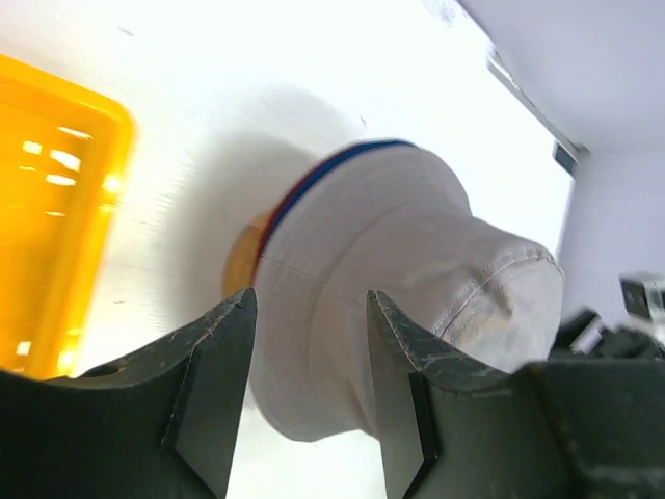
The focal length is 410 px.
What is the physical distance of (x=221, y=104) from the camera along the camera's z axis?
0.355 m

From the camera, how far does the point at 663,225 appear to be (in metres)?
0.761

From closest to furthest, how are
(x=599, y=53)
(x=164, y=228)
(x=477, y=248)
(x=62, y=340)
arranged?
(x=477, y=248) → (x=62, y=340) → (x=164, y=228) → (x=599, y=53)

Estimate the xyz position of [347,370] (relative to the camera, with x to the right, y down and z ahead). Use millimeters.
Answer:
(13, 69, 240)

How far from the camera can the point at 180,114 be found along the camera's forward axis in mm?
334

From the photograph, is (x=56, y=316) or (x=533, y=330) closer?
(x=533, y=330)

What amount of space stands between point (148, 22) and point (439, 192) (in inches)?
10.13

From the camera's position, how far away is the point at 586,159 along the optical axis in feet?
2.904

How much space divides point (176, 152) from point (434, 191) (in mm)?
210

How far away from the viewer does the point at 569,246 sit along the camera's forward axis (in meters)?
0.867

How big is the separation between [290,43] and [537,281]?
0.310 metres

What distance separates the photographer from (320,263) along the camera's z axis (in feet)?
0.857

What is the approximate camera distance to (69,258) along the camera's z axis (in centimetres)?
26.4

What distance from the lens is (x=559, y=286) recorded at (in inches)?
10.04

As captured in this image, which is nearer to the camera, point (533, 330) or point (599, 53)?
point (533, 330)

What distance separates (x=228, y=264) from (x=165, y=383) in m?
0.302

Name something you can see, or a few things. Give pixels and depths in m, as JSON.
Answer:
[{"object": "grey hat", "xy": [416, 259], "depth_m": 0.232}, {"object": "yellow tray", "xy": [52, 209], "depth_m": 0.284}]

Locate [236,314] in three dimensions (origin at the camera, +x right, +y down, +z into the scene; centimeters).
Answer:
(-2.6, 1.8, 12.1)
